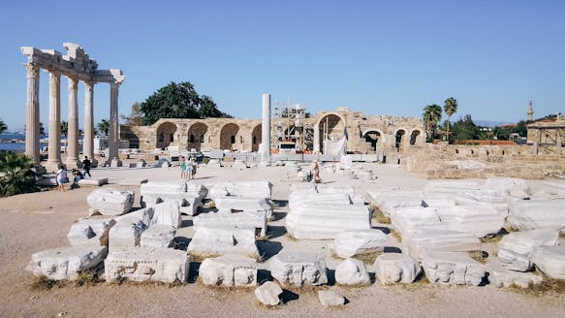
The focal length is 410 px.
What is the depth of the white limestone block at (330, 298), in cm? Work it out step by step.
Endpoints: (318, 298), (346, 298)
Real size ~ 36.5 cm
Size in the image = 346 - 318 = 28 px
Distance = focal length * real size / size in the image = 410 * 36.5 / 28 = 534.5 cm
